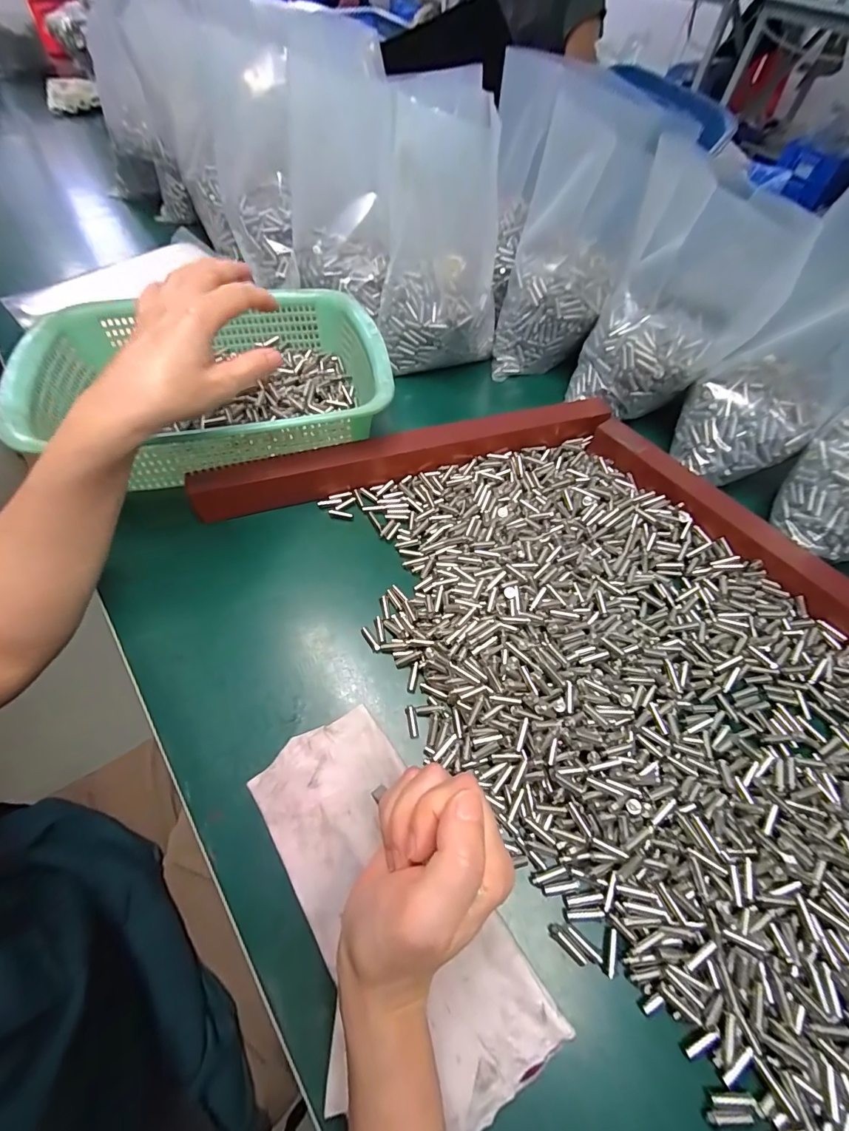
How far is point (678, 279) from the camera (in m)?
0.350
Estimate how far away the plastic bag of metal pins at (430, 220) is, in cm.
43.9
